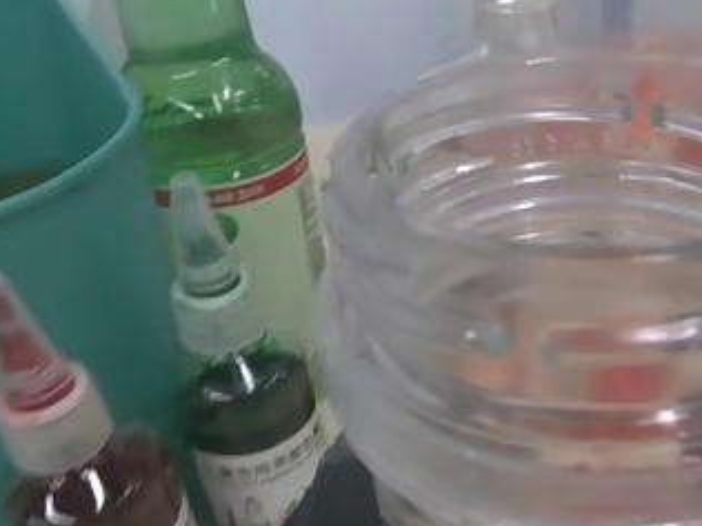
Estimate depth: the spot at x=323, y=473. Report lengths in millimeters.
Approximately 71mm
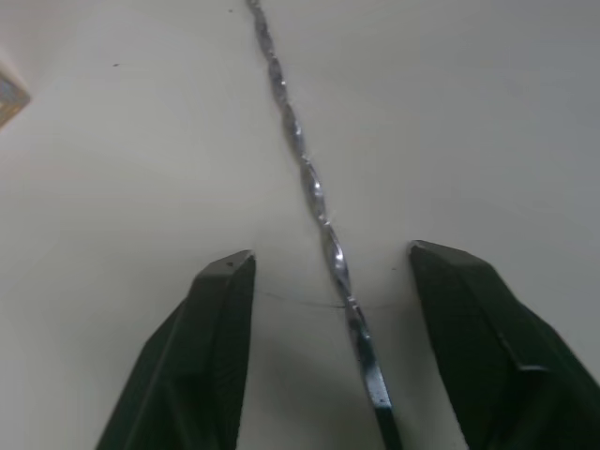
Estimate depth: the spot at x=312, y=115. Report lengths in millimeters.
Approximately 120mm
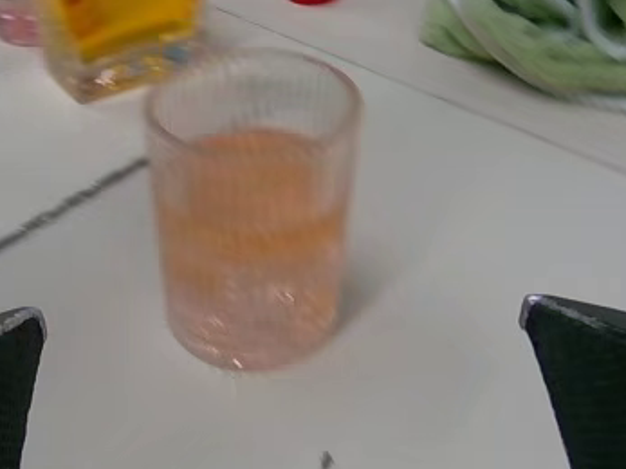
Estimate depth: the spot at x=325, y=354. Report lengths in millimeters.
Approximately 269mm
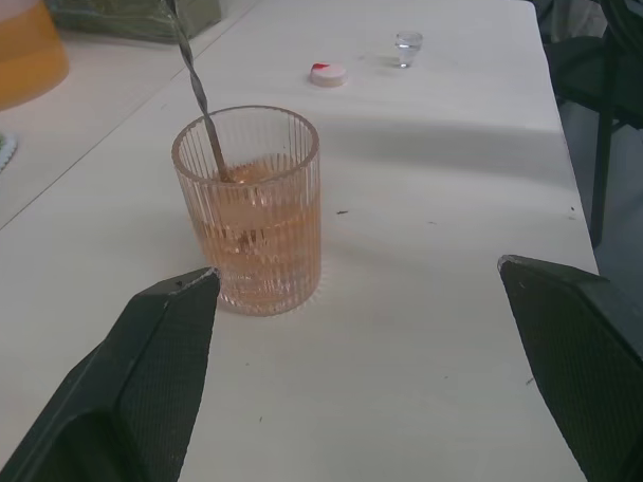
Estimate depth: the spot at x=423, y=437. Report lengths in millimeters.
Approximately 189mm
